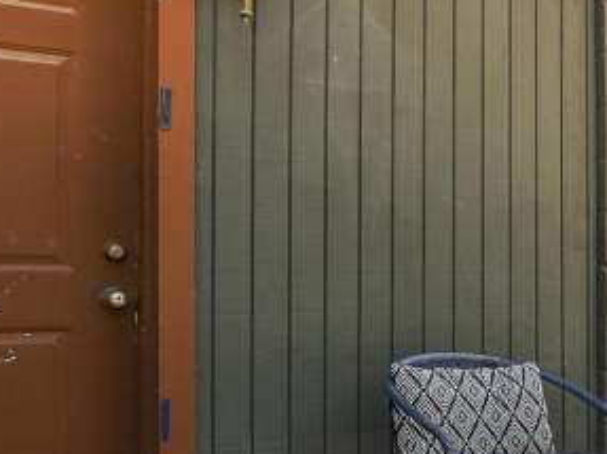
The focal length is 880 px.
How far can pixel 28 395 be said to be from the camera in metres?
2.48

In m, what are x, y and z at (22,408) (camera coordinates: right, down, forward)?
(-0.73, 0.49, 2.47)

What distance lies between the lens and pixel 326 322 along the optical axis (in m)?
2.68

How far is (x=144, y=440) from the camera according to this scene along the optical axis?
2526mm

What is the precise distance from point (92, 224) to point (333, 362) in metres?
0.79

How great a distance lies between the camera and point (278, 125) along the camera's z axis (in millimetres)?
2676

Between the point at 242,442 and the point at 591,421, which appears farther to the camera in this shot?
the point at 591,421

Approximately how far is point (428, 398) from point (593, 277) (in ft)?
3.18

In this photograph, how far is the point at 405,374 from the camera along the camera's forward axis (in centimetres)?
254

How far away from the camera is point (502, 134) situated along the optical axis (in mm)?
2986

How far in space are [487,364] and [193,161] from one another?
42.9 inches

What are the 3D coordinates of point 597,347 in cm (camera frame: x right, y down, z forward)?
(108, 44, 306)

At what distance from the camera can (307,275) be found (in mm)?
2669

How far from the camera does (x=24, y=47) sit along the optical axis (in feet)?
8.43

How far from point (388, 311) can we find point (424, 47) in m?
0.87

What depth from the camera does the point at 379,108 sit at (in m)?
2.81

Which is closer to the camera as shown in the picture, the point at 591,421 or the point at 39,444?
the point at 39,444

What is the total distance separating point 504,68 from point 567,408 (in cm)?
122

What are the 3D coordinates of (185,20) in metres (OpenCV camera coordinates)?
(-0.31, -0.57, 2.57)

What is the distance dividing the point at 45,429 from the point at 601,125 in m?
2.11
